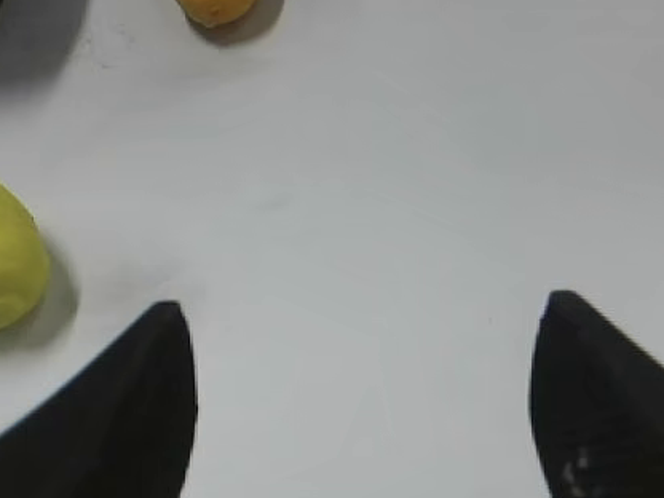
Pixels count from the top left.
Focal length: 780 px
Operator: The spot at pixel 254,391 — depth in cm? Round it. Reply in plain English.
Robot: The range from the camera to the spot at pixel 254,391 is 38 centimeters.
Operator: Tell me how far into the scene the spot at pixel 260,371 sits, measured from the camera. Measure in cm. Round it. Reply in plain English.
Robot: The camera sees the spot at pixel 260,371 at a depth of 38 centimeters.
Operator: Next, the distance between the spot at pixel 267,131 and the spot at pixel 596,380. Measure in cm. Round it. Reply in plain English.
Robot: The spot at pixel 596,380 lies at a distance from the spot at pixel 267,131 of about 39 centimeters.
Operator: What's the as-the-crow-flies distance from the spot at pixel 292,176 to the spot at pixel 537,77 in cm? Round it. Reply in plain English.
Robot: From the spot at pixel 292,176 to the spot at pixel 537,77 it is 17 centimeters.
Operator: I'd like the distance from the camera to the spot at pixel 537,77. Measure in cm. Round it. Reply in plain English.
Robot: As far as I can tell, the spot at pixel 537,77 is 48 centimeters from the camera.
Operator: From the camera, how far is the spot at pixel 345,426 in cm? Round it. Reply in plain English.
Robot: As far as I can tell, the spot at pixel 345,426 is 36 centimeters from the camera.
